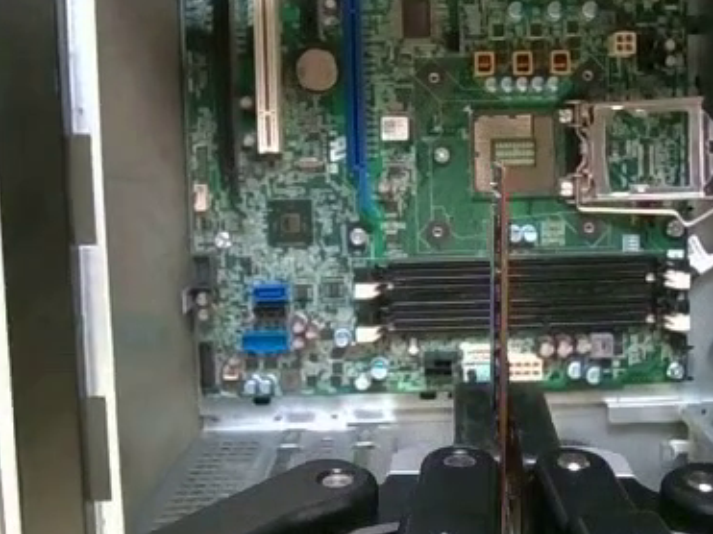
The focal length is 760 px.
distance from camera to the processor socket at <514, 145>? 36.1 cm
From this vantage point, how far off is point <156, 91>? 34.4 cm
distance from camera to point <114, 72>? 30.1 cm
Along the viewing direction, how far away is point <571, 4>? 34.9 cm
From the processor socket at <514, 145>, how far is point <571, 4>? 7.4 cm
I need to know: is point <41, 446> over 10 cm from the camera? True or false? true
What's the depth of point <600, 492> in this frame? 10.4 cm
